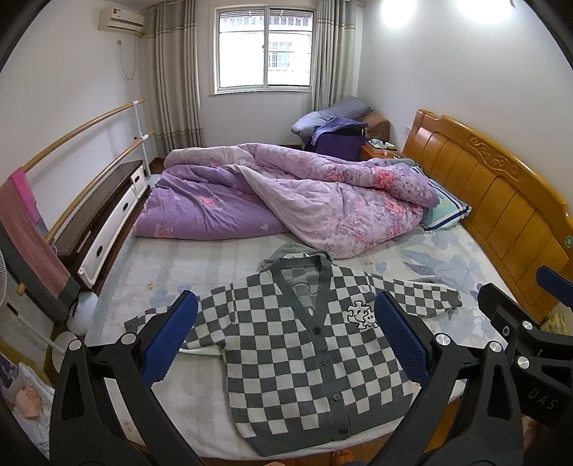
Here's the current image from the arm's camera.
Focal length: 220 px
crumpled purple floral quilt (x, y): (287, 194)
the bed at (172, 265) distance to camera (cm): 84
depth reading for the pillow at (444, 208) (cm): 108
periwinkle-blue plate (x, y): not in this picture
grey-and-white checked cardigan (x, y): (304, 355)
